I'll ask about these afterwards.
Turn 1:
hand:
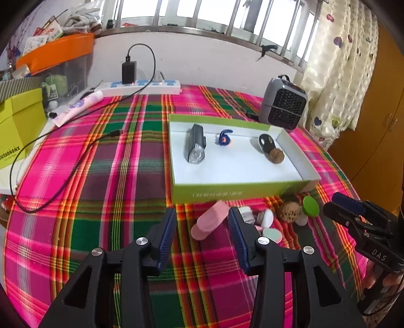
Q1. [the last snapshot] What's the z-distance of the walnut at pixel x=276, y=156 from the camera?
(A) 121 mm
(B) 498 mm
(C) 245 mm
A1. C

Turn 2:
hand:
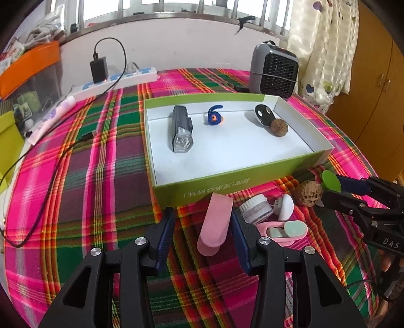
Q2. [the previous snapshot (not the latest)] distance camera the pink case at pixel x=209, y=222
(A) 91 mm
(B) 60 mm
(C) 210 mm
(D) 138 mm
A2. D

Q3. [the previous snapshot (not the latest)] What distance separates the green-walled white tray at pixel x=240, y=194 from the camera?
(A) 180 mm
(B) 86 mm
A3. A

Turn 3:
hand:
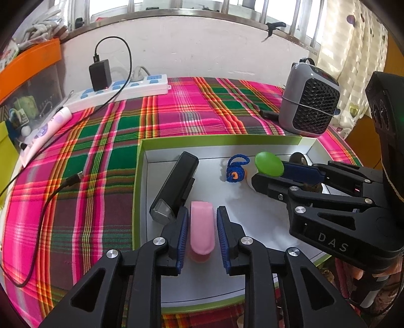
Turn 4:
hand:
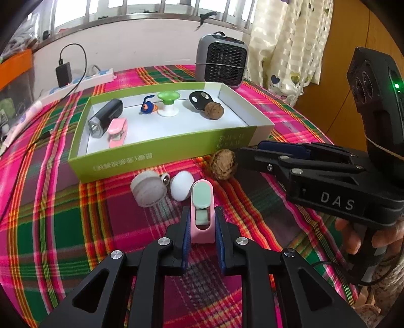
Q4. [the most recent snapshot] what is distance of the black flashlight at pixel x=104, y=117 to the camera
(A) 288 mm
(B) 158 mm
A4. B

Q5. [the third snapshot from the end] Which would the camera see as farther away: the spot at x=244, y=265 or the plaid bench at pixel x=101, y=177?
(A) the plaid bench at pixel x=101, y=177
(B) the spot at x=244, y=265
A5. A

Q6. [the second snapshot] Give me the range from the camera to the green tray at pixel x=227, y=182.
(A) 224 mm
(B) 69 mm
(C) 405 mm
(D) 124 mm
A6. D

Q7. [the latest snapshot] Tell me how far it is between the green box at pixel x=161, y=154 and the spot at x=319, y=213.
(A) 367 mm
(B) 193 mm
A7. B

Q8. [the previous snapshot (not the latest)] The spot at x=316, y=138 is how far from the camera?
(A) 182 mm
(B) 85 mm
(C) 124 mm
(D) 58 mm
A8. A

